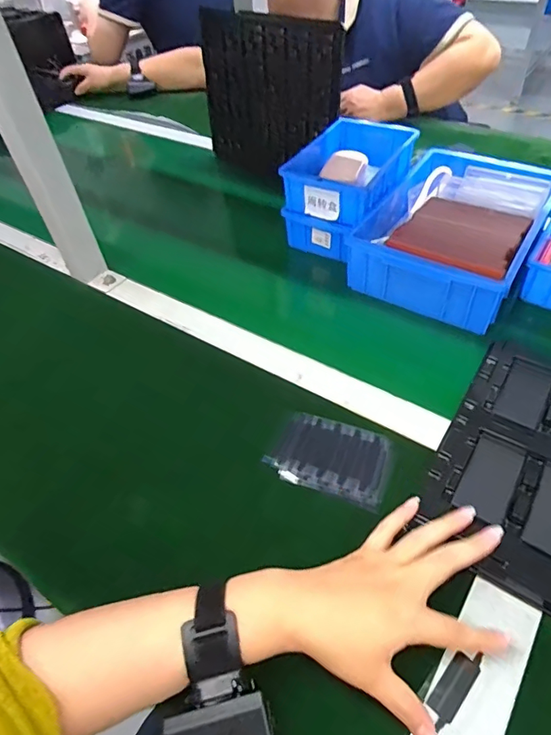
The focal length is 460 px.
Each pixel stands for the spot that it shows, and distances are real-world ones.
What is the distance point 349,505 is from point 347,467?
0.036 metres

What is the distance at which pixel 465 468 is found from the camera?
43.2 cm

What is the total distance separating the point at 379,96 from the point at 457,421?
31.07 inches

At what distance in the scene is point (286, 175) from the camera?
63.7cm

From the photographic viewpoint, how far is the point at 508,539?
386 millimetres

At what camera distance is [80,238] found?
670mm

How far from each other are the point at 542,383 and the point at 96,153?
2372 millimetres

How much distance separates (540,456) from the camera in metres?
0.435

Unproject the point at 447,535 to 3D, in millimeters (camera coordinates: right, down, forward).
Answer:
(130, 127, 349)

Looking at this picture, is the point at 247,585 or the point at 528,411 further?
the point at 528,411

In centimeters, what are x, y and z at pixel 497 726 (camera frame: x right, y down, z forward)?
(15.0, 24.2, 31.2)

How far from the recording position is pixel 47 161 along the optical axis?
56.6 cm

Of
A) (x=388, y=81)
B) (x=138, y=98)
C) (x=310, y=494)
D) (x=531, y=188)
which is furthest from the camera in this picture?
(x=138, y=98)

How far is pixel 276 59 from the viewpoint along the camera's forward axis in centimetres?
75.3

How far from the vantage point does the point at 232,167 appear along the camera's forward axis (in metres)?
0.957

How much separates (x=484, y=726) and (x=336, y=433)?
251 mm

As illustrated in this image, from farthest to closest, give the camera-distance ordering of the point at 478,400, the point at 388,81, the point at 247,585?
the point at 388,81, the point at 478,400, the point at 247,585

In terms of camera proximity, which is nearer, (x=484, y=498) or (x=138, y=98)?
(x=484, y=498)

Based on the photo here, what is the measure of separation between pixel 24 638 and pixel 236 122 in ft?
2.879

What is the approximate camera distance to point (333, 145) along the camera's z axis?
0.718 metres

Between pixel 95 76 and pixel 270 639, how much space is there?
142.1 cm

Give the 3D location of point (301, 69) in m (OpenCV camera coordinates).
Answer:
(0.042, -0.476, 0.730)
